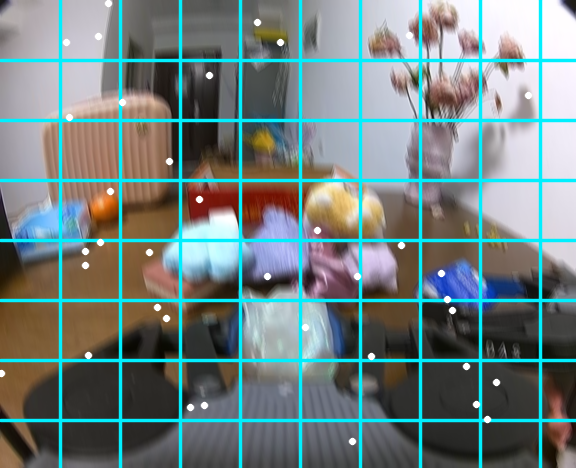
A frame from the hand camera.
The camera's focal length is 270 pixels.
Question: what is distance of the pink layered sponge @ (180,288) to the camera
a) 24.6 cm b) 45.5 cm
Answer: a

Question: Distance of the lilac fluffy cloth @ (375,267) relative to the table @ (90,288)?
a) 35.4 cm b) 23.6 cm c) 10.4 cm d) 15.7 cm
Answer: a

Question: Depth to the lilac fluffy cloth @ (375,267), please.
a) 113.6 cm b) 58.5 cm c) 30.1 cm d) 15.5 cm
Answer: c

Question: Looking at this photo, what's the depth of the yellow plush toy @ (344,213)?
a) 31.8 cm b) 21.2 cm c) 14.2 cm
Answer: a

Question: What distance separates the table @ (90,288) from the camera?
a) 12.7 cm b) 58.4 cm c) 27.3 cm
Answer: c

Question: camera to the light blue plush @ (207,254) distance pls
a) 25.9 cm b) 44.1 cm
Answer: a

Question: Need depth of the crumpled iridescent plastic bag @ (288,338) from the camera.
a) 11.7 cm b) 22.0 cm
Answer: a

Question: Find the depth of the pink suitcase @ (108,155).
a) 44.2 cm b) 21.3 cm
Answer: a

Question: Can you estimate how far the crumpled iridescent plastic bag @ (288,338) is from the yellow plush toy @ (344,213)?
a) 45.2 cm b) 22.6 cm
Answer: b

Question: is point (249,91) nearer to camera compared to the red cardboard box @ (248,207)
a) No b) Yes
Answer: a

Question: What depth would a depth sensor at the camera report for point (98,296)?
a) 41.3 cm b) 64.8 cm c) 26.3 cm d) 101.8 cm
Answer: c

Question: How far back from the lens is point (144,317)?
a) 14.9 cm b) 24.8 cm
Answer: b

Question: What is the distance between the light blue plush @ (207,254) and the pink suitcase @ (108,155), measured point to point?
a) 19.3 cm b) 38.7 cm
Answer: b

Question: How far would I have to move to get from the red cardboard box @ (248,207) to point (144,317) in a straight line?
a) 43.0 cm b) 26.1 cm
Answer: b

